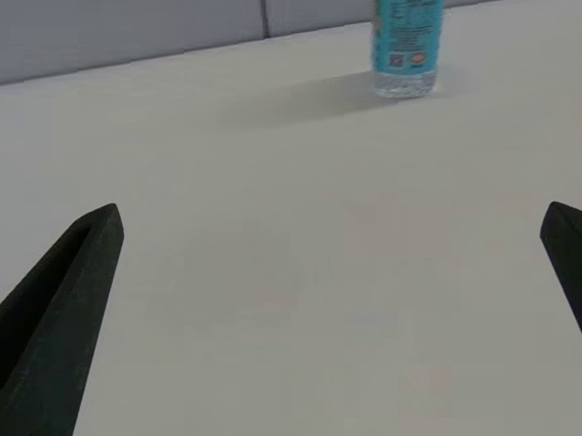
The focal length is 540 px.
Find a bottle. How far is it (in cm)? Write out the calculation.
Location: (396, 9)
Edges: (374, 16), (442, 18)
Apparent size = √((442 − 374)² + (18 − 16)²) = 68 px
Real size ≈ 5.5 cm
Depth = focal length × real size ÷ apparent size = 540 × 5.5 ÷ 68 = 43.7 cm
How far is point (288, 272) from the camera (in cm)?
35.5
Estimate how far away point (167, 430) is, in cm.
28.7
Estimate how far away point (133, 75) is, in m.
0.550
